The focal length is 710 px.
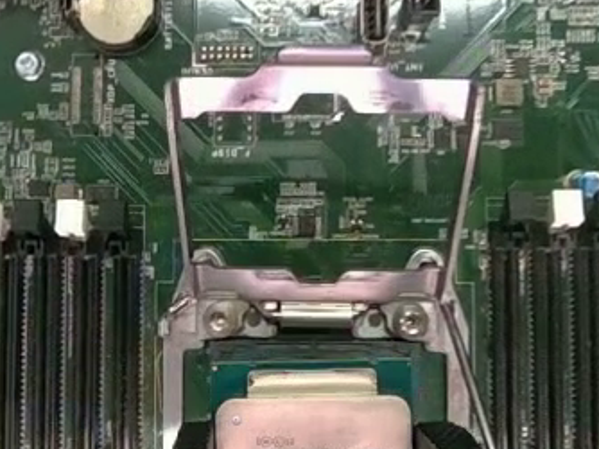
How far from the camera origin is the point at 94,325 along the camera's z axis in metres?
0.179

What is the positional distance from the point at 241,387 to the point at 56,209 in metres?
0.066

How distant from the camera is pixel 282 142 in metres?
0.181

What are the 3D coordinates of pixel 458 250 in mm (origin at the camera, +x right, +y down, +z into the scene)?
(39, 6, 179)

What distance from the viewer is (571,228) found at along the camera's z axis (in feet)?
0.570

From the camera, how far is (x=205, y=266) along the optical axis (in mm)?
180

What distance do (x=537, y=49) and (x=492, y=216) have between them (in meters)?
0.044

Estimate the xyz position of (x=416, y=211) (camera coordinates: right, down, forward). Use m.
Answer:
(0.029, -0.004, 0.181)

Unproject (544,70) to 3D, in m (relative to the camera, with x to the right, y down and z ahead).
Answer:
(0.062, -0.039, 0.181)

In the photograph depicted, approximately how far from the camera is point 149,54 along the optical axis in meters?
0.181

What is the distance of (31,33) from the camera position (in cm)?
18.1

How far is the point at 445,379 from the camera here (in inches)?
7.04

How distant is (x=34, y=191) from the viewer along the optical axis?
0.181m

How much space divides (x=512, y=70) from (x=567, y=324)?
0.065 m

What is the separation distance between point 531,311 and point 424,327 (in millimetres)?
28

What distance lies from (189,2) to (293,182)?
5.4 centimetres

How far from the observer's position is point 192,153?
181 mm

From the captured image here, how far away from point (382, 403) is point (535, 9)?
4.15 inches
